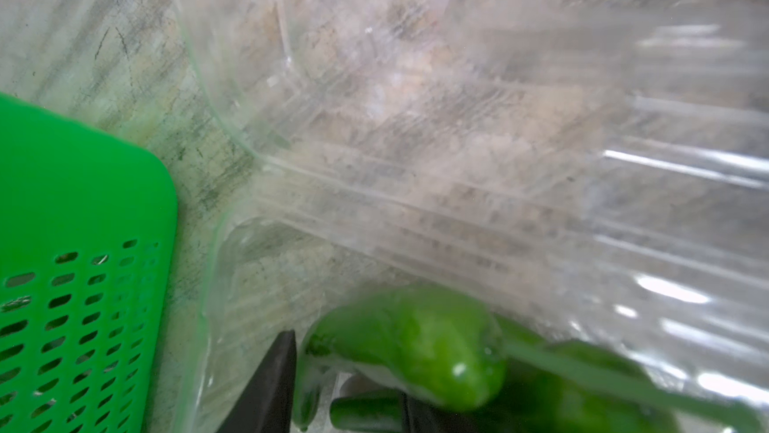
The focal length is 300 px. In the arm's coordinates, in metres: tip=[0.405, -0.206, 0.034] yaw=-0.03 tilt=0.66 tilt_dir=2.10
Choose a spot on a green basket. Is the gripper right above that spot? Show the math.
Green basket: at (52, 205)
Where the gripper would land: (371, 322)
Gap right in the picture ≈ -0.094 m
Gap up in the picture ≈ 0.044 m
Picture right, in the arm's axes = (cos(yaw), sin(yaw)) = (cos(-0.03), sin(-0.03)) = (1.000, -0.030)
Picture up, in the arm's axes = (-sin(yaw), cos(yaw)) = (0.030, 1.000)
Move = gap right * picture right + gap up * picture up = -0.094 * (1.000, -0.030) + 0.044 * (0.030, 1.000) = (-0.093, 0.047) m
Target = tip + move = (0.405, -0.206) + (-0.093, 0.047) = (0.312, -0.159) m
Distance to move = sqrt((-0.093)^2 + 0.047^2) = 0.104 m
Lined up (within 0.02 m)? 0.104 >= 0.02, so no
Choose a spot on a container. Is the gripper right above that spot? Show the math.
Container: at (524, 142)
Where the gripper would land: (371, 322)
Gap right in the picture ≈ 0.054 m
Gap up in the picture ≈ 0.063 m
Picture right, in the arm's axes = (cos(yaw), sin(yaw)) = (cos(-0.03), sin(-0.03)) = (1.000, -0.030)
Picture up, in the arm's axes = (-sin(yaw), cos(yaw)) = (0.030, 1.000)
Move = gap right * picture right + gap up * picture up = 0.054 * (1.000, -0.030) + 0.063 * (0.030, 1.000) = (0.056, 0.061) m
Target = tip + move = (0.405, -0.206) + (0.056, 0.061) = (0.461, -0.145) m
Distance to move = sqrt(0.056^2 + 0.061^2) = 0.083 m
Lined up (within 0.02 m)? 0.083 >= 0.02, so no
